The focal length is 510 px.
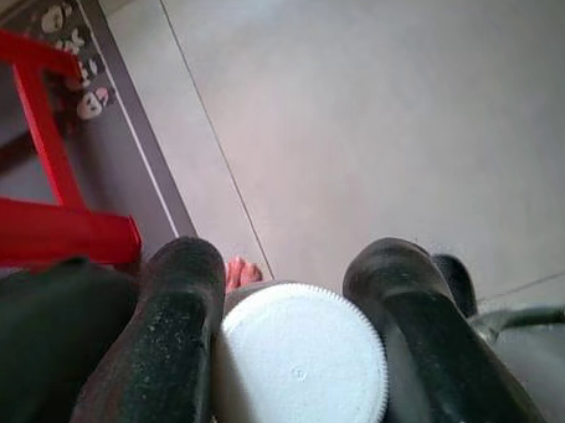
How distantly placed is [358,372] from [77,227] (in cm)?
65.0

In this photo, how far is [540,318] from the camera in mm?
300

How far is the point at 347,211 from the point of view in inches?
26.35

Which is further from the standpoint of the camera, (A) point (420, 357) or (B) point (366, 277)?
(B) point (366, 277)

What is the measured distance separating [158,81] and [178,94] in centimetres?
3.9

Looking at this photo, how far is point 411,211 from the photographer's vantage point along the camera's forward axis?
0.649 metres

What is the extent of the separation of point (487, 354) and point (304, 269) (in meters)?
0.617

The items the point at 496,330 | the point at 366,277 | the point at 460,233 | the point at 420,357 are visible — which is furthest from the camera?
the point at 460,233

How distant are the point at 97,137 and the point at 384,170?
0.442 metres

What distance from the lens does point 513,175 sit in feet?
2.051

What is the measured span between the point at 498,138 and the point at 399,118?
0.394ft

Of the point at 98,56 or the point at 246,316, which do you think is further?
the point at 98,56

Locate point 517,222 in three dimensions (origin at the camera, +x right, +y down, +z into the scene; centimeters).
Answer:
(28.1, 1.4, 62.2)

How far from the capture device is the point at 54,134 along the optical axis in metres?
0.706

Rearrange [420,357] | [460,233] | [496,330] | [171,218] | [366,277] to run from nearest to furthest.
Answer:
[420,357] < [366,277] < [496,330] < [460,233] < [171,218]

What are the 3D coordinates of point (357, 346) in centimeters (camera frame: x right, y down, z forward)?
(1.1, 2.0, 7.3)

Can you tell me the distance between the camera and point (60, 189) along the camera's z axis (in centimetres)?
68.4

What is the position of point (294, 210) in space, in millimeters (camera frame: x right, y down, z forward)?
(16, -1, 687)

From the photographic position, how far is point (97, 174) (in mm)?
782

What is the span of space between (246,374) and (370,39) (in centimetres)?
66.0

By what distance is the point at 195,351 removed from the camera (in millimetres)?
62

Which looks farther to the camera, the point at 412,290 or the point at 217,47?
the point at 217,47

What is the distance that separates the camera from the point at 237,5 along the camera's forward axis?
72.3cm
